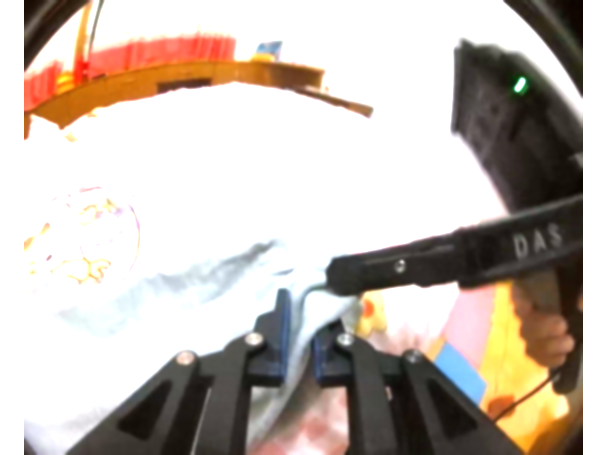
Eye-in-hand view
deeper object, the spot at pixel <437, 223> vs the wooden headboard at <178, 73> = wooden headboard at <178, 73>
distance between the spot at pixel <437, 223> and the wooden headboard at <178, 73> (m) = 2.350
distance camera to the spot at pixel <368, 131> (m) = 0.482
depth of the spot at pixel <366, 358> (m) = 0.065
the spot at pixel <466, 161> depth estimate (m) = 1.228
